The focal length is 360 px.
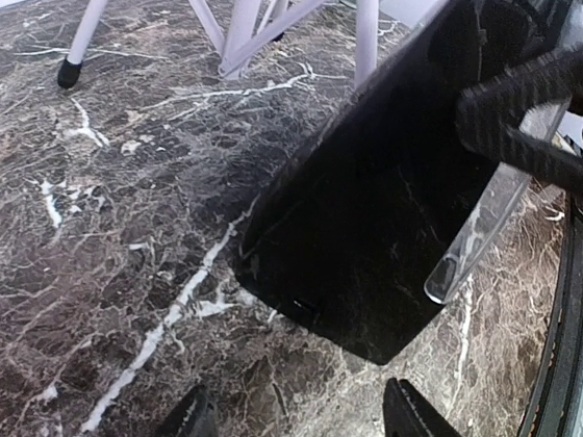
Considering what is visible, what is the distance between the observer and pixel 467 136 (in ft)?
0.316

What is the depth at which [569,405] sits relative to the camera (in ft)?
0.638

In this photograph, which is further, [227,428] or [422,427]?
[227,428]

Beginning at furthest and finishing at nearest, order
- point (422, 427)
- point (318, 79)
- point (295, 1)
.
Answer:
point (295, 1), point (318, 79), point (422, 427)

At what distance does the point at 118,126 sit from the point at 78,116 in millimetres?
37

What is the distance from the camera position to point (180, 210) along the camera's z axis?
0.698 ft

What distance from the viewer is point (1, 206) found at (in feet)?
0.568

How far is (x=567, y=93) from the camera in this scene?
0.069 metres

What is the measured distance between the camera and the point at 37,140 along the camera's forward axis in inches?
8.28

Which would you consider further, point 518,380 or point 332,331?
point 518,380

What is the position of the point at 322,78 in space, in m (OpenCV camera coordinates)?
(0.033, -0.150, 0.363)

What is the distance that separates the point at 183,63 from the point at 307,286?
10.08 inches

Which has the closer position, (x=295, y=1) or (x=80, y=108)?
(x=80, y=108)

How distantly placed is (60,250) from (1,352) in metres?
0.067

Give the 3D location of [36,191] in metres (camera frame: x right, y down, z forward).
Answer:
(-0.162, -0.016, 0.188)

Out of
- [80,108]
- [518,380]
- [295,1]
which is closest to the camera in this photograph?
[518,380]

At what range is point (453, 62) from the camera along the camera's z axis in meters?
0.106

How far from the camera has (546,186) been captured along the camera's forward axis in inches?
15.08

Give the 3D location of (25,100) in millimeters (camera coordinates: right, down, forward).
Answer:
(-222, -97, 229)

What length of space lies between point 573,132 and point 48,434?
0.867m

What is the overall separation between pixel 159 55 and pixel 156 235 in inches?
8.33

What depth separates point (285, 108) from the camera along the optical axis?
30.9 cm

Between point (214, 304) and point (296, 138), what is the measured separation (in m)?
0.157
